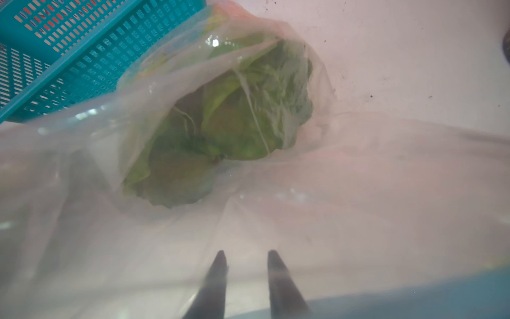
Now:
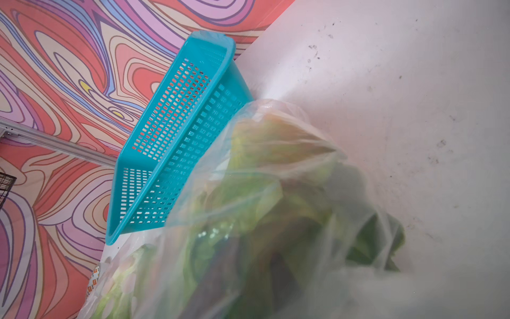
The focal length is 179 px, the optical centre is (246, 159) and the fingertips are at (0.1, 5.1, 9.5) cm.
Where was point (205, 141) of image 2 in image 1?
[142, 43]
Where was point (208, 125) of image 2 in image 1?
[149, 25]
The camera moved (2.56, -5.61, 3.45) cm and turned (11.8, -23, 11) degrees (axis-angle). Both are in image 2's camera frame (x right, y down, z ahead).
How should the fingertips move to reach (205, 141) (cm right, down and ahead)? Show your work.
Same point in image 1: (142, 43)
Lens distortion: small, but non-square pixels can throw off triangulation
Depth by eye: about 28.5 cm
Right of the camera: about -6.4 cm
Down from the camera: about -2.6 cm
Offset = (right, down, depth) - fingertips = (-6.4, -2.6, 28.5) - (0.1, 5.1, 9.5) = (-6.5, -7.7, 19.0) cm
Between the fingers? no
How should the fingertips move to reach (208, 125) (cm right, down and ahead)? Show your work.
Same point in image 1: (149, 25)
Lens distortion: small, but non-square pixels can throw off triangulation
Depth by eye: about 27.0 cm
Right of the camera: about -5.7 cm
Down from the camera: about -4.7 cm
Offset = (right, down, depth) - fingertips = (-5.7, -4.7, 27.0) - (0.1, 5.1, 9.5) = (-5.8, -9.8, 17.5) cm
Between the fingers? no
